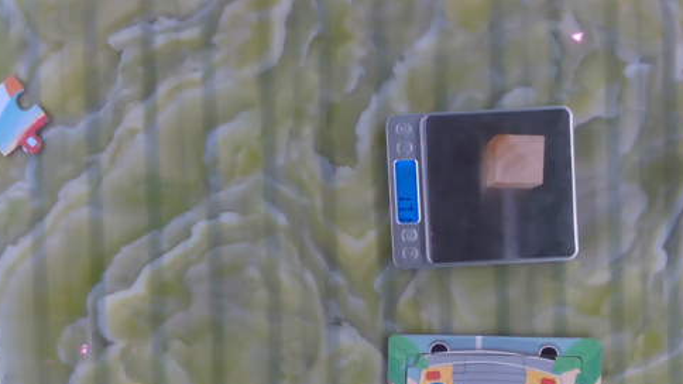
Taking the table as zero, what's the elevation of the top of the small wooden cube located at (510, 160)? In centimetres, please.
4.6 centimeters

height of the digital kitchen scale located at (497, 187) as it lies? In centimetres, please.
4.6 centimeters

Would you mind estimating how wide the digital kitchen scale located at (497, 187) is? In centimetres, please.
12.5 centimeters

